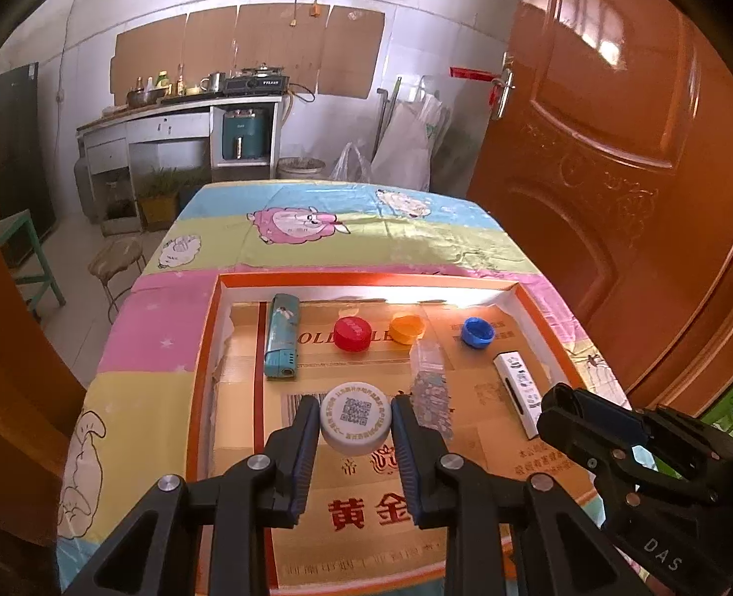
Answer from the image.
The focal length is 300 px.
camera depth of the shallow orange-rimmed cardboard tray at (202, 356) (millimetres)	172
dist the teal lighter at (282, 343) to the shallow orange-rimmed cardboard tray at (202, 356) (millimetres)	58
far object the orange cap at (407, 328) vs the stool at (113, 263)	stool
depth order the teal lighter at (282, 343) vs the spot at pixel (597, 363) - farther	spot at pixel (597, 363)
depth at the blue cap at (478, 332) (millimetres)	265
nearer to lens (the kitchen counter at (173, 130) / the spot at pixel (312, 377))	spot at pixel (312, 377)
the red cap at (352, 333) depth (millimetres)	230
